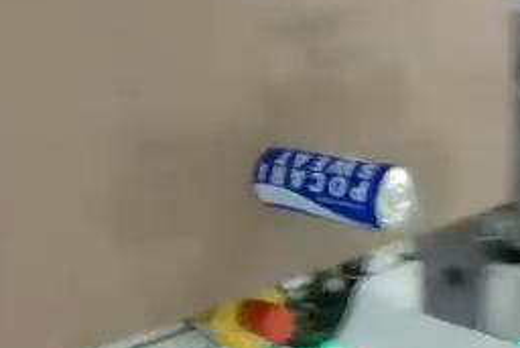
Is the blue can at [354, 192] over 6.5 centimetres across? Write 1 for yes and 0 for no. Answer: 0
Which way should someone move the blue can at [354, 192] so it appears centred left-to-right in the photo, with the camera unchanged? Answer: Left
